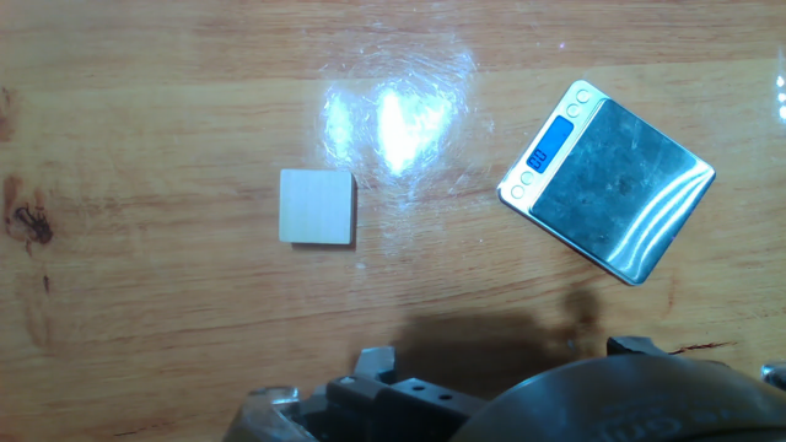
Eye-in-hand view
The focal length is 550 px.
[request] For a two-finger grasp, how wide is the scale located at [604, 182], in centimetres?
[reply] In reality, the scale located at [604, 182] is 12.4 centimetres wide.
